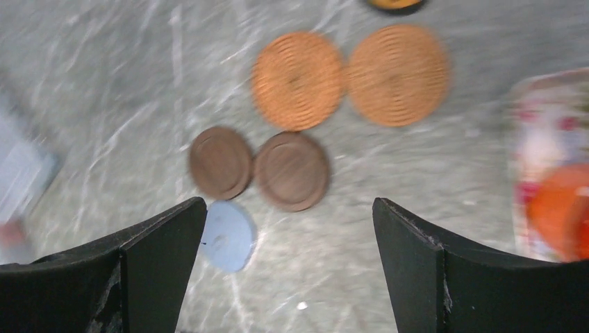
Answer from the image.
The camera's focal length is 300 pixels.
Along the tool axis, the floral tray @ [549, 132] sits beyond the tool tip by 0.112 m.
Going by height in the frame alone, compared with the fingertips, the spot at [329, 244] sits lower.
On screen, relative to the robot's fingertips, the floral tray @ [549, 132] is higher.
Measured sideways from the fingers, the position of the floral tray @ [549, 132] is 0.226 m to the right.
